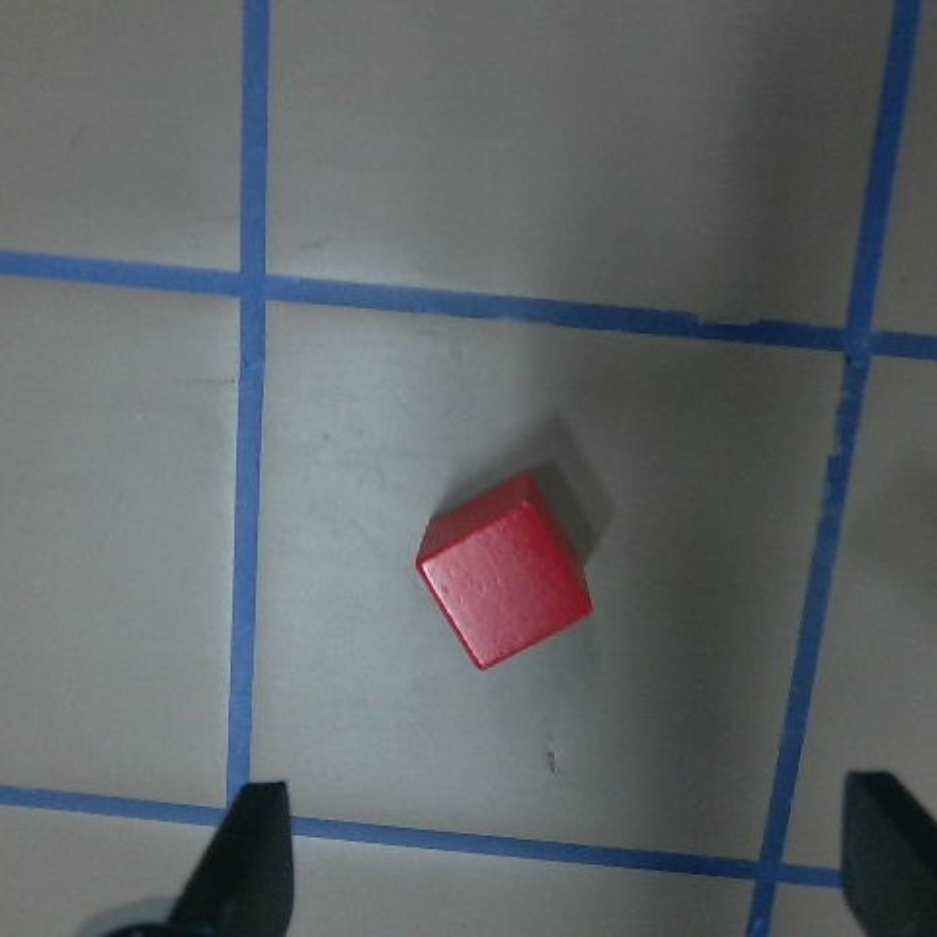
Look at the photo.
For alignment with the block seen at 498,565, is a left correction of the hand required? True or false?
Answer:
True.
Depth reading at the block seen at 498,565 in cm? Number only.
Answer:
32.2
